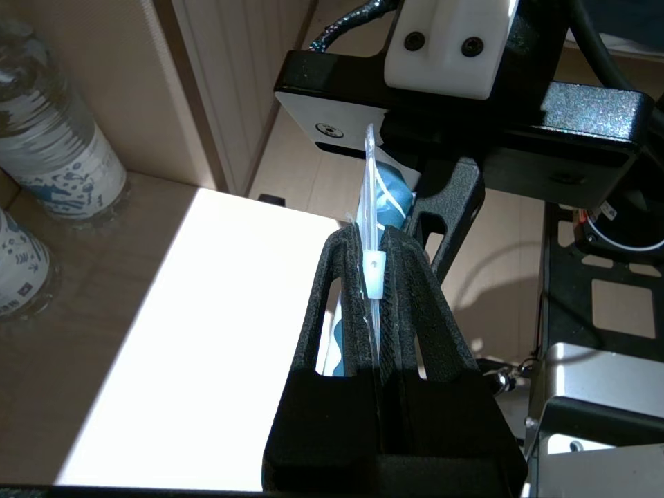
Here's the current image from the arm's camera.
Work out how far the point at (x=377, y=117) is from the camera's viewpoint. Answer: 17.3 cm.
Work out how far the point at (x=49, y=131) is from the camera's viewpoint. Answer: 28.4 cm.
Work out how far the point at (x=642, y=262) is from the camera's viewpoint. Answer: 46.5 cm.
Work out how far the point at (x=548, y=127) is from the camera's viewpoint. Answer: 14.3 cm.
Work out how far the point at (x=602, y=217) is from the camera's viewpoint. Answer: 45.2 cm.
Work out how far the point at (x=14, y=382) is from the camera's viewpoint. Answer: 31.0 cm.
